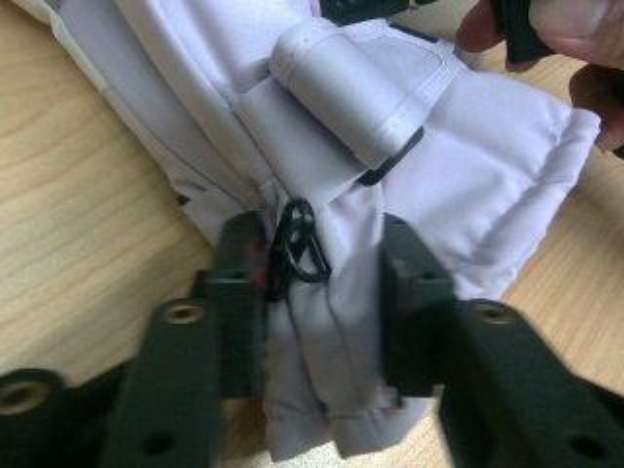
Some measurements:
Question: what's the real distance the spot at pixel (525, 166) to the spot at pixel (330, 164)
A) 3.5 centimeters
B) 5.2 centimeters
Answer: B

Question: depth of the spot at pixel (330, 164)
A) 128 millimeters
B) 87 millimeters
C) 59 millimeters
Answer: B

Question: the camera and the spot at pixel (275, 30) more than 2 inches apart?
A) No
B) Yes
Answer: B

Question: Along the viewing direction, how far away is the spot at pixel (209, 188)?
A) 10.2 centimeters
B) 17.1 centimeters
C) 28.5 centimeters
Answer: A

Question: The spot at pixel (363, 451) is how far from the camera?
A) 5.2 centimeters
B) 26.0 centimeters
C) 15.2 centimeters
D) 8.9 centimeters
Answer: D

